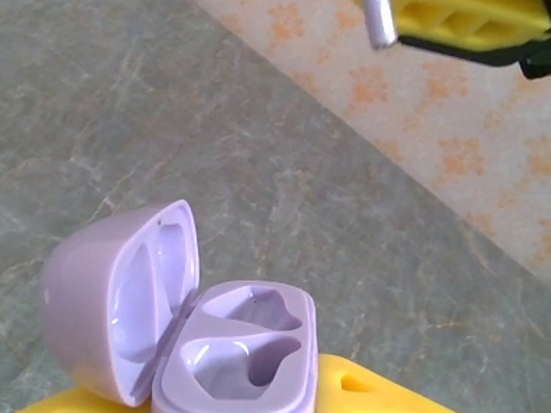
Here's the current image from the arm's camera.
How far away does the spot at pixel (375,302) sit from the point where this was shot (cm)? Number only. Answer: 45.4
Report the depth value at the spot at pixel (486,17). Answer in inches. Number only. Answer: 5.8
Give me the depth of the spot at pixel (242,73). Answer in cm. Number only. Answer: 63.1
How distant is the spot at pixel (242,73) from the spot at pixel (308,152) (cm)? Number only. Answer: 13.6
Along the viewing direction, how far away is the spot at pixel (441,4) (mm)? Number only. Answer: 141
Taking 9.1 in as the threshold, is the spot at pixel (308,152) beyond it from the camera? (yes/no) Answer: yes
